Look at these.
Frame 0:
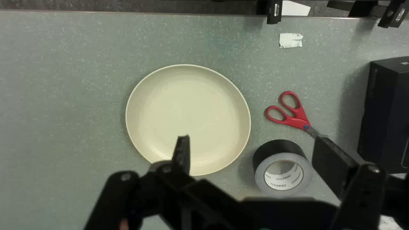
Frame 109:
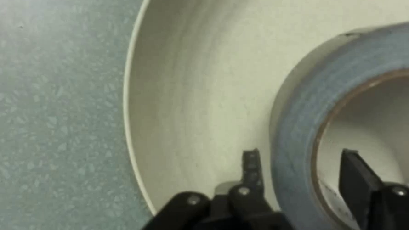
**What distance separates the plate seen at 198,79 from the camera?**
Somewhere near 199 mm.

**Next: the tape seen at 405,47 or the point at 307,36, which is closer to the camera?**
That's the tape seen at 405,47.

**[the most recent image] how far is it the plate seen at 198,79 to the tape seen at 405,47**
About 108 mm apart.

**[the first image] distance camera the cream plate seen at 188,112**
The cream plate seen at 188,112 sits about 495 mm away.

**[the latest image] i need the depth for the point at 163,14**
Its depth is about 178 mm.

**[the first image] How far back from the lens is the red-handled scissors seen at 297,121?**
About 481 mm.

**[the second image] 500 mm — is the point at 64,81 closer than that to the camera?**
yep

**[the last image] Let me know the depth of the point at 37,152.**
Close to 232 mm.

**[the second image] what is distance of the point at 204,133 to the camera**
Roughly 206 mm from the viewpoint.

